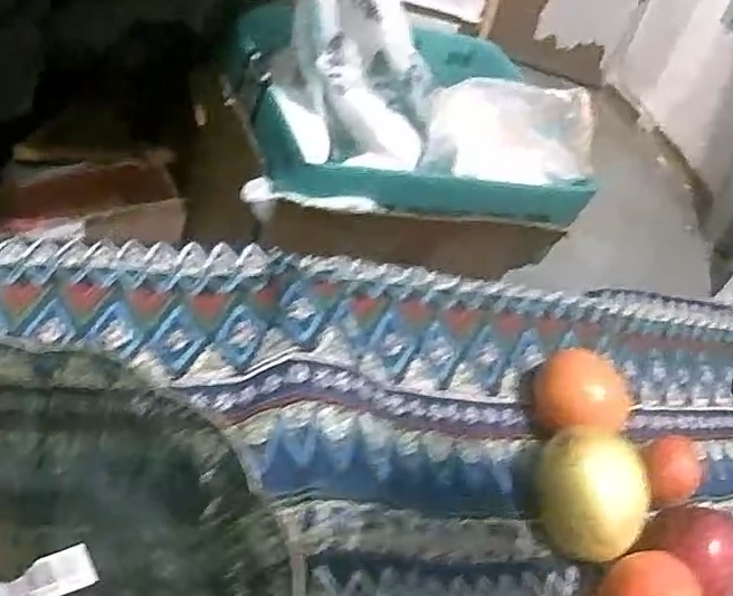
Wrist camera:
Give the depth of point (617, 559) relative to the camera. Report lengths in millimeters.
around 365 mm
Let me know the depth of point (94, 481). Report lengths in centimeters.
around 28.9 cm
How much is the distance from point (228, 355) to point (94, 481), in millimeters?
around 107 mm
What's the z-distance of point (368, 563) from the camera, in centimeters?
around 29.7 cm
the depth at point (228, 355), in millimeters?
around 368 mm
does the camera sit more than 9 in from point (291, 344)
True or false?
true
